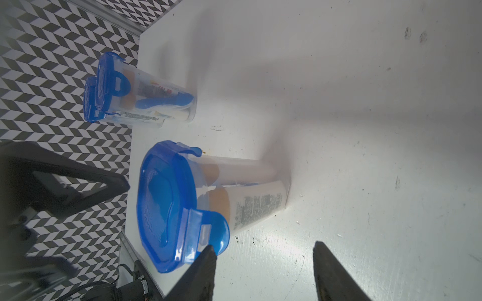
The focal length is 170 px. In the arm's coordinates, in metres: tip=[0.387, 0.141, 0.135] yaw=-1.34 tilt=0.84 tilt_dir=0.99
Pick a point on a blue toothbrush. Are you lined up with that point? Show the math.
Blue toothbrush: pixel (161, 101)
Going straight down, the gripper lands at: (320, 216)
Gap right in the image ≈ -0.253 m
Gap up in the image ≈ 0.167 m
Image right, in the arm's axes = (cos(yaw), sin(yaw)) = (cos(-1.34), sin(-1.34)) = (0.229, -0.973)
Image up, in the arm's axes = (-sin(yaw), cos(yaw)) = (0.973, 0.229)
Move = gap right × image right + gap up × image up = -0.253 × (0.229, -0.973) + 0.167 × (0.973, 0.229) = (0.105, 0.284) m
Goal = tip + move = (0.387, 0.141) + (0.105, 0.284) = (0.492, 0.425) m
Length of the move = √(0.105² + 0.284²) = 0.303 m
Lined up (within 0.02 m)? 0.303 ≥ 0.02, so no
